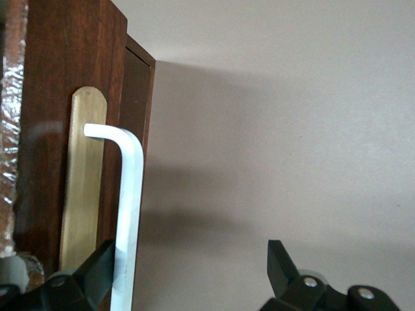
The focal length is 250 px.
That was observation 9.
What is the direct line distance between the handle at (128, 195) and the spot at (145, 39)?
22.9 centimeters.
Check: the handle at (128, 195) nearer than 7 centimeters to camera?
No.
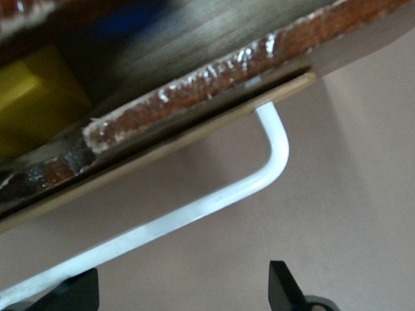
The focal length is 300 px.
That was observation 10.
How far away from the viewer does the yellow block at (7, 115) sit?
10.9 centimeters.
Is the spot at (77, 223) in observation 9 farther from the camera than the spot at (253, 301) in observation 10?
No.
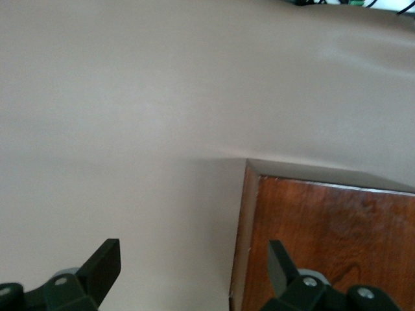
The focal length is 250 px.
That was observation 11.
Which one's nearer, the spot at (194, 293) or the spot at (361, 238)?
The spot at (361, 238).
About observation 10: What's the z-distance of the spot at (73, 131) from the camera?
16.0 centimeters.
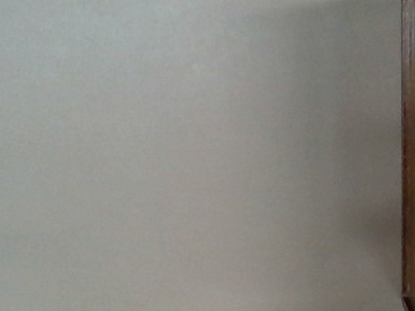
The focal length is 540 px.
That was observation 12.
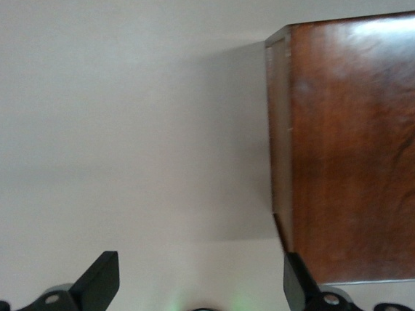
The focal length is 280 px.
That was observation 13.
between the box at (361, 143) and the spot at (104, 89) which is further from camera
The spot at (104, 89).
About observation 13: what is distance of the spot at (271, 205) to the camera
58.5 centimeters.
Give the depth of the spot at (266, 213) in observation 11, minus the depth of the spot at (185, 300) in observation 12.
-26.9 centimeters.
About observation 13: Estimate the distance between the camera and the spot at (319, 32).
29.3 centimeters.
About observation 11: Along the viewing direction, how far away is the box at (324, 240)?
36.6 centimeters.
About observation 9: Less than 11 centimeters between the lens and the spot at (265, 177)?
No.
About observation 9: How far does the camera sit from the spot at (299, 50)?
26.0 centimeters.
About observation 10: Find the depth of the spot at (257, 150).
27.3 centimeters.
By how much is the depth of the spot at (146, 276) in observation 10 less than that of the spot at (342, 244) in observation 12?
31.9 centimeters.
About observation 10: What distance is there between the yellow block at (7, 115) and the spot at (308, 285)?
26.2 centimeters.
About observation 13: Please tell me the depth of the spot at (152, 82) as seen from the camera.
53.2 centimeters.
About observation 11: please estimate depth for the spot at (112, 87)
57.1 centimeters.
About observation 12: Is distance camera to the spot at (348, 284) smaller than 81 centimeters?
Yes.
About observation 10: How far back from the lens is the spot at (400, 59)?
27.2 centimeters.
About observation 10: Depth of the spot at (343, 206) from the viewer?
26.6 centimeters.
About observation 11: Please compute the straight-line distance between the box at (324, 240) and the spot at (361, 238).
5.5 centimeters.
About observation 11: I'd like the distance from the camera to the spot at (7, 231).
62.6 centimeters.
